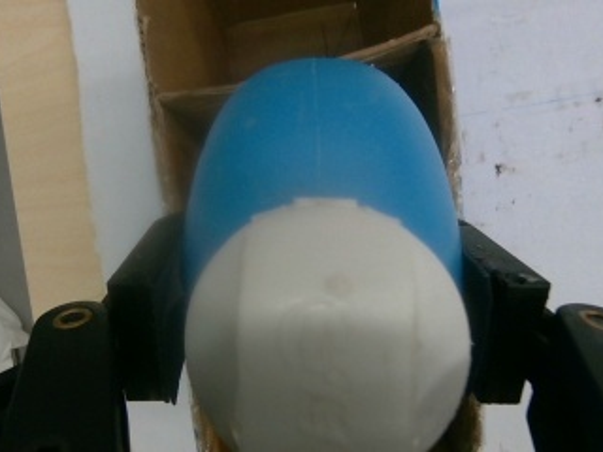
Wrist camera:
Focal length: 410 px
Q1. What's the range from the camera to the surface at (10,106)?
A1. ~13.1 in.

Q2. Tell me how far into the scene the surface at (308,272) sits, measured from the camera.
A2. ~2.4 in.

Q3. How long would a straight line from the surface at (308,272) to the surface at (115,38) be?
A3. ~12.9 in.

Q4. How far does the surface at (115,38) lie from the point of view of this shot?
A4. ~12.2 in.

Q5. What is the Euclidean distance between the surface at (36,189) and the surface at (85,161)?
A5. ~2.3 in.

Q6. Find the difference in distance from the camera, the surface at (345,29) versus the surface at (389,72).
A6. ~5.6 in.

Q7. Checking: how far is the surface at (345,29) from the surface at (389,72)?
A7. ~6.5 in.

